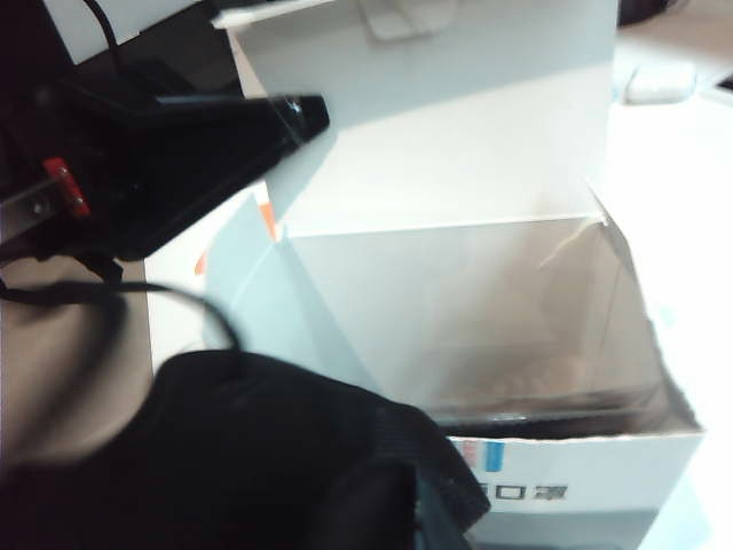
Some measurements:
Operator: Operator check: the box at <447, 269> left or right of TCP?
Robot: right
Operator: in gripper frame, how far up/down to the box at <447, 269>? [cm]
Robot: down 3.0 cm
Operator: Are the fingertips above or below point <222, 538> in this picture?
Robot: above
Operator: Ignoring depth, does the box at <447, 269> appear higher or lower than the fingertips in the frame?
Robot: higher
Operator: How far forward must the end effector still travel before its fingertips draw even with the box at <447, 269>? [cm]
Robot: 12.3 cm
